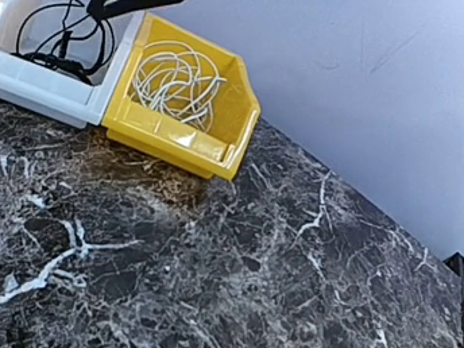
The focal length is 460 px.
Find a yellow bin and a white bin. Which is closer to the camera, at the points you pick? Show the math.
Yellow bin: pixel (211, 154), depth ≈ 38.0 cm
White bin: pixel (51, 93), depth ≈ 33.2 cm
Compare the depths: 33.2 < 38.0
Closer: white bin
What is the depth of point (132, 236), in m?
0.318
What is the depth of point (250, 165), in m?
0.489
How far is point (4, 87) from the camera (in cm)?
32.2
